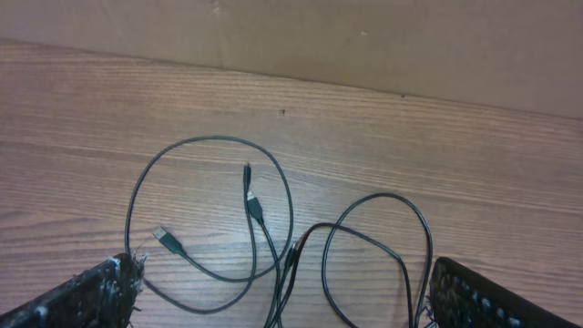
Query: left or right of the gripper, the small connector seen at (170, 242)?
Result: left
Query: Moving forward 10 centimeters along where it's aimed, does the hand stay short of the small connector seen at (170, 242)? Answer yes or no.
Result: yes
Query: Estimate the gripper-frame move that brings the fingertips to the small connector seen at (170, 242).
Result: 15.3 centimeters to the left, 17.9 centimeters down, 22.7 centimeters forward
